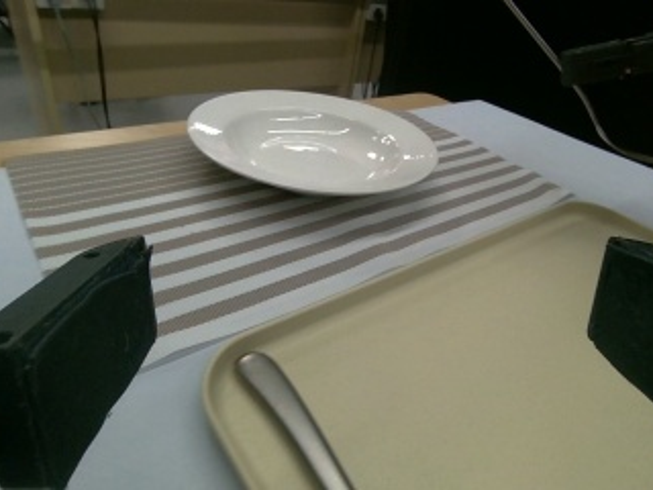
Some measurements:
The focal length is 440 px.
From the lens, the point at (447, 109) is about 0.616 metres away.
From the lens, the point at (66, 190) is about 0.320 metres away.
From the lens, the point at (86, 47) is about 1.306 metres away.
